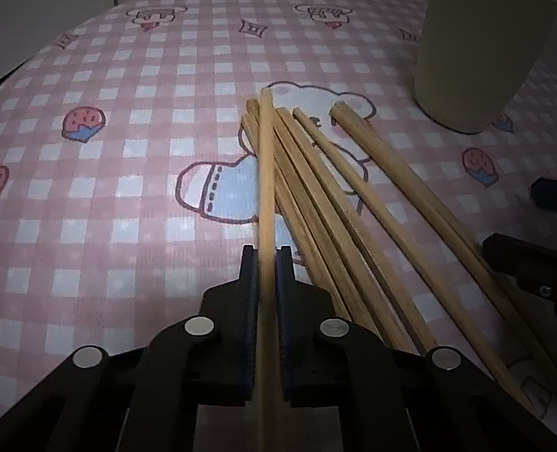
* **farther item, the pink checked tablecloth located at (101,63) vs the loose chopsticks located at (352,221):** The pink checked tablecloth.
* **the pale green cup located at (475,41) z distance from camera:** 14.9 centimetres.
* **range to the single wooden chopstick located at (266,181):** 15.2 centimetres.
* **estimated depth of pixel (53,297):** 12.0 centimetres.
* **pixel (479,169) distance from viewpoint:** 18.6 centimetres.
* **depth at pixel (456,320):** 13.3 centimetres.
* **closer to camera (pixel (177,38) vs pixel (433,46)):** Pixel (433,46).
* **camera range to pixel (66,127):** 16.8 centimetres.
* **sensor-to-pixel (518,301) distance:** 13.8 centimetres.
